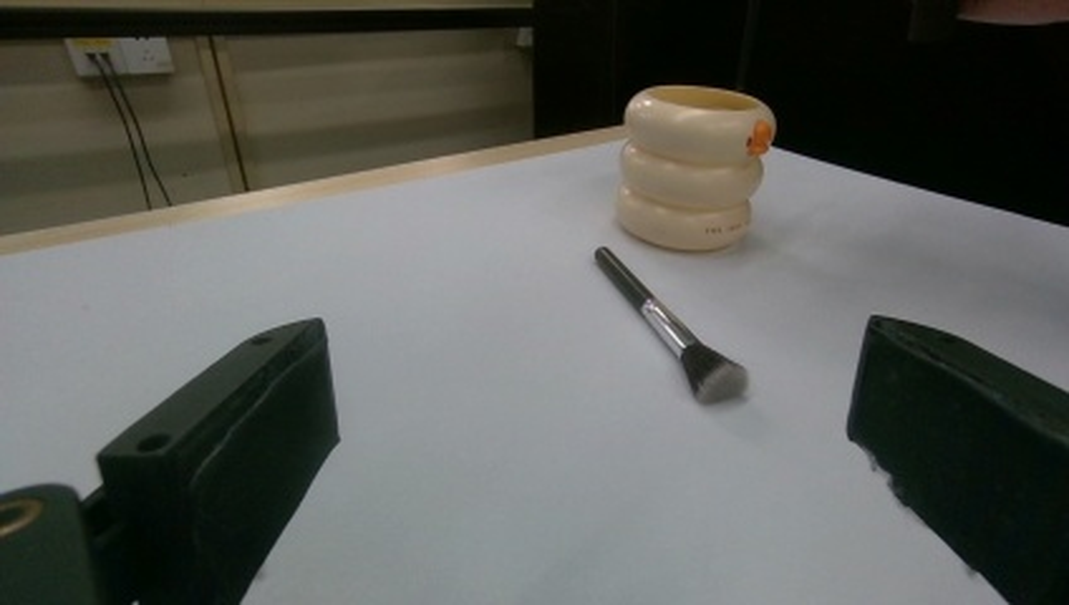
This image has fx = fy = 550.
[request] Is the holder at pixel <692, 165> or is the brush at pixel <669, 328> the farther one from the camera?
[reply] holder
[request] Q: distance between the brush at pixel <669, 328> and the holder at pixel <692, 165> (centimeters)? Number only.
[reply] 12.8
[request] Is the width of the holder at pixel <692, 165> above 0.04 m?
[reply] Yes
